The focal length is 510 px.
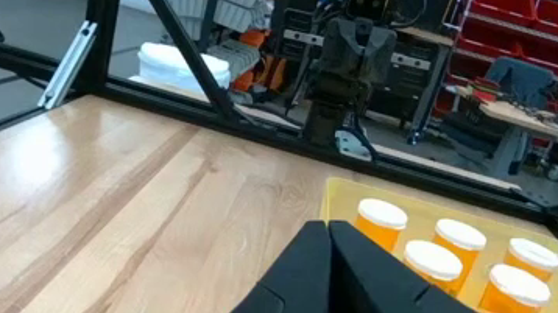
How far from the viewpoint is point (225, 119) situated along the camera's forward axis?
76.7 cm

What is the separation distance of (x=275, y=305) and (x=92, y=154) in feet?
1.79

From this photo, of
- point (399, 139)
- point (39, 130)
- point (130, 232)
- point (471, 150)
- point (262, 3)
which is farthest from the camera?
point (399, 139)

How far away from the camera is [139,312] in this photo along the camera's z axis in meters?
0.35

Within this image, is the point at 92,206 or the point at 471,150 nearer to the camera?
the point at 92,206

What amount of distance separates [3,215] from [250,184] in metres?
0.28

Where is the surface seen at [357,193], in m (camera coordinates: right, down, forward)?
(0.079, 0.038, 0.511)

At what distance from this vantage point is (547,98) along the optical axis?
3.14 metres

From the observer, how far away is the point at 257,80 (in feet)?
12.32

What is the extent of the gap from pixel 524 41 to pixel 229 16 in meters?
2.35

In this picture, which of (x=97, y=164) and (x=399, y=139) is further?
(x=399, y=139)

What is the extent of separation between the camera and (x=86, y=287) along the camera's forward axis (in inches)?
14.20

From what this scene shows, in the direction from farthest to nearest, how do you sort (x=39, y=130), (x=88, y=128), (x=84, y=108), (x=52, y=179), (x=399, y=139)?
(x=399, y=139) > (x=84, y=108) > (x=88, y=128) > (x=39, y=130) > (x=52, y=179)

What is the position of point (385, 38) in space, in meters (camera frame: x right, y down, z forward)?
(0.120, -0.133, 0.566)

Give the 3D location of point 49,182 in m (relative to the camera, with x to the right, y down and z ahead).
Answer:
(-0.222, 0.025, 0.483)

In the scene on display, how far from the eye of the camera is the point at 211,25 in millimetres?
2700

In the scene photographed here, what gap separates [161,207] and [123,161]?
0.360 ft

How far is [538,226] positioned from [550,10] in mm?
3553

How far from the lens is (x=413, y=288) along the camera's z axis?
73 millimetres

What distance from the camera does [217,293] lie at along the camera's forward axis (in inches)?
15.56

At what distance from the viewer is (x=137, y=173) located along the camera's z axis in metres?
0.56

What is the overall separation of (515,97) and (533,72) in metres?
0.19

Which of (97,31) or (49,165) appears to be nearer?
(49,165)
